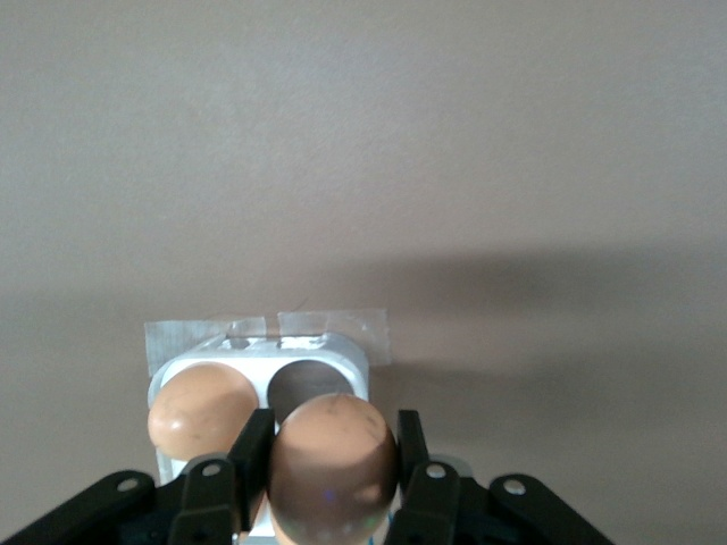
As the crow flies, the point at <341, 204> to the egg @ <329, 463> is 12.4cm.
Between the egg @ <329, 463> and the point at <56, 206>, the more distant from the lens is the point at <56, 206>.
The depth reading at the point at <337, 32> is 20.4cm.
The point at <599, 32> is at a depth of 19.5cm.
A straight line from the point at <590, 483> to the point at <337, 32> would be 26.0cm long.
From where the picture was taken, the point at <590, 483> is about 23.0cm away.
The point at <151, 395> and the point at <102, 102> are 14.6cm apart.
